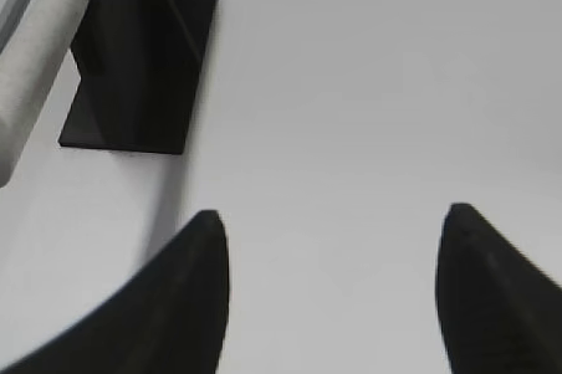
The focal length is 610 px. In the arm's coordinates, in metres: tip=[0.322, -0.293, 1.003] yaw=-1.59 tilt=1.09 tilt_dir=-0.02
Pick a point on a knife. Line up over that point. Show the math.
Knife: pixel (30, 96)
Going straight down, the gripper lands: below the image
Error right in the image: about -0.119 m
Error up in the image: about 0.110 m
Image right, in the arm's axes = (cos(yaw), sin(yaw)) = (cos(-1.59), sin(-1.59)) = (-0.019, -1.000)
Image up, in the arm's axes = (-sin(yaw), cos(yaw)) = (1.000, -0.019)
Move = error right * image right + error up * image up = -0.119 * (-0.019, -1.000) + 0.110 * (1.000, -0.019) = (0.112, 0.117) m
New position = tip + move = (0.322, -0.293) + (0.112, 0.117) = (0.434, -0.176) m
Length of the move = sqrt(0.112^2 + 0.117^2) = 0.162 m
Lined up already (within 0.02 m)? 0.162 >= 0.02, so no
